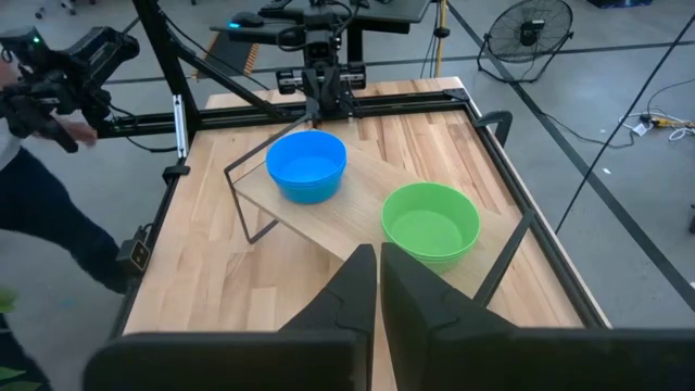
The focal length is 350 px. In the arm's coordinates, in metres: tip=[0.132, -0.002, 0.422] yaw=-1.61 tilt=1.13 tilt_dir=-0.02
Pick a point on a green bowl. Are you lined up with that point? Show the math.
Green bowl: at (430, 218)
Spot straight below the gripper: below the picture
Error right in the picture: about 0.092 m
Error up in the picture: about 0.252 m
Picture right, in the arm's axes = (cos(yaw), sin(yaw)) = (cos(-1.61), sin(-1.61)) = (-0.039, -0.999)
Picture up, in the arm's axes = (-sin(yaw), cos(yaw)) = (0.999, -0.039)
Move = error right * picture right + error up * picture up = 0.092 * (-0.039, -0.999) + 0.252 * (0.999, -0.039) = (0.248, -0.102) m
New position = tip + move = (0.132, -0.002) + (0.248, -0.102) = (0.380, -0.104) m
Distance to move = sqrt(0.248^2 + (-0.102)^2) = 0.268 m
Lined up (within 0.02 m)? 0.268 >= 0.02, so no
